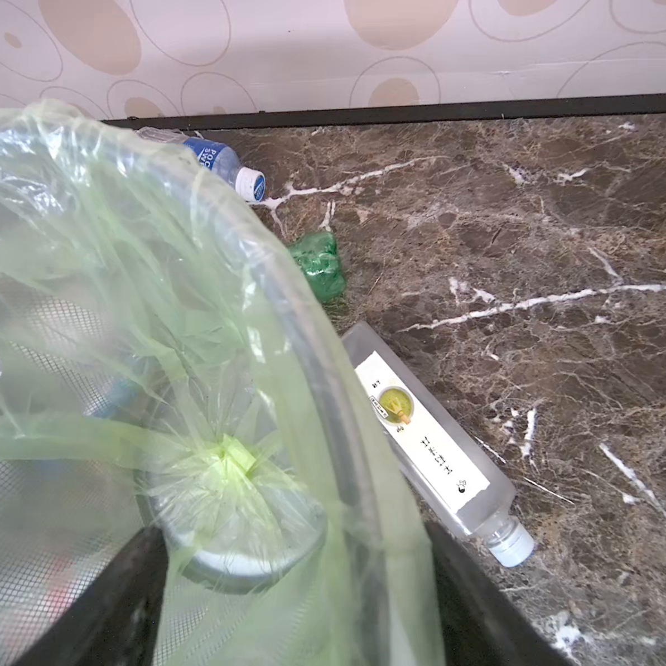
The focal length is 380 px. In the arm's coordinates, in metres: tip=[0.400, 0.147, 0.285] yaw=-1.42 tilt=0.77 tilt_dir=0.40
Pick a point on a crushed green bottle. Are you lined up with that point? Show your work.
Crushed green bottle: at (314, 252)
Where the gripper would land, going straight down: (353, 469)
Gap right in the picture ~ -0.022 m
Gap up in the picture ~ 0.180 m
Picture right, in the arm's axes = (cos(yaw), sin(yaw)) = (cos(-1.42), sin(-1.42)) = (0.150, -0.989)
Picture up, in the arm's axes = (-sin(yaw), cos(yaw)) = (0.989, 0.150)
Move = gap right * picture right + gap up * picture up = -0.022 * (0.150, -0.989) + 0.180 * (0.989, 0.150) = (0.175, 0.049) m
Goal = tip + move = (0.400, 0.147) + (0.175, 0.049) = (0.575, 0.196) m
Distance to move = sqrt(0.175**2 + 0.049**2) = 0.182 m
Lined up (within 0.02 m)? 0.182 >= 0.02, so no
